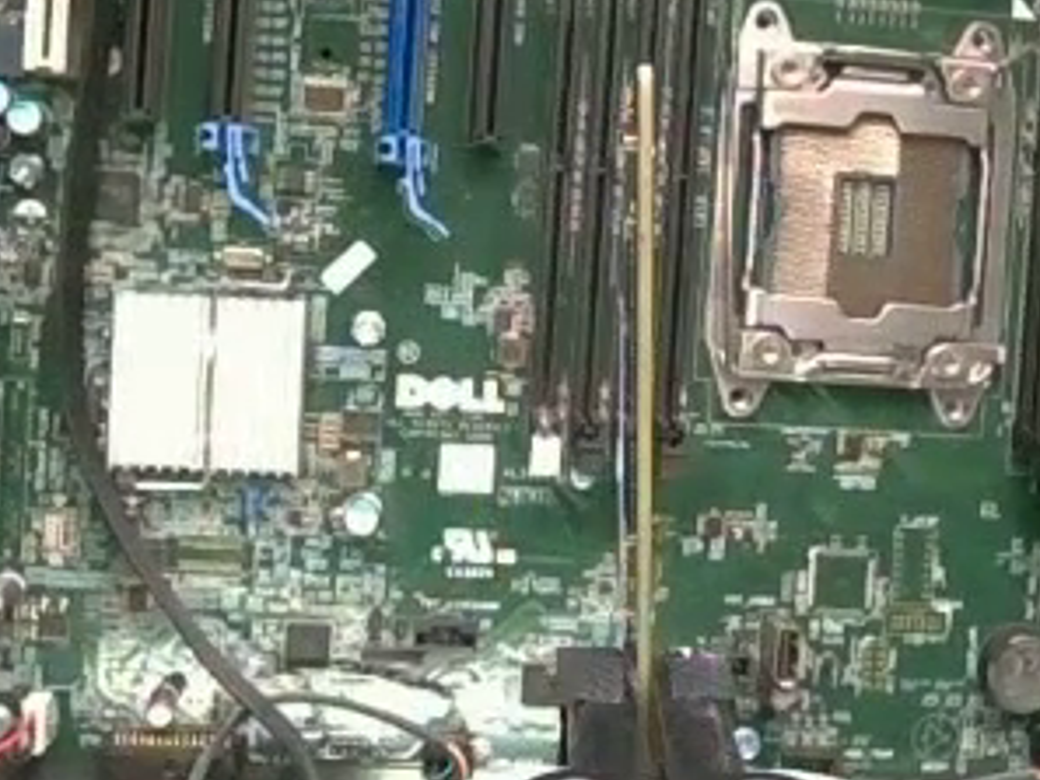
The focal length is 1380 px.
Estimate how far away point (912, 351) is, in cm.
34.8
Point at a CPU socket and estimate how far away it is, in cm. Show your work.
Pixel: (859, 152)
Edge pixels: (852, 383), (874, 48)
Apparent span = sqrt((874 - 852)**2 + (383 - 48)**2) = 336 px
True span ~ 8.4 cm
Depth = focal length * true span / apparent span = 1380 * 8.4 / 336 = 34.5 cm
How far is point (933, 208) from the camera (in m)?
0.349
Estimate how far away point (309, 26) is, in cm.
33.3
